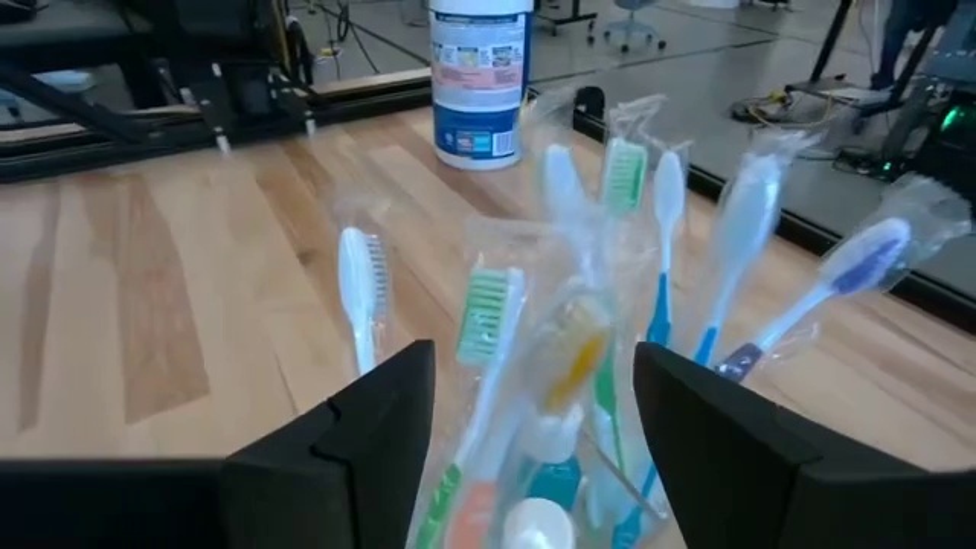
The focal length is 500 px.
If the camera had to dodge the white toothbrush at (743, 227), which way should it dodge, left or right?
Left.
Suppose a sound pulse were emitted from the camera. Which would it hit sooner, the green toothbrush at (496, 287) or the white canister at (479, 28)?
The green toothbrush.
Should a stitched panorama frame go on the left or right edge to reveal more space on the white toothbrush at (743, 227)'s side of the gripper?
Right.
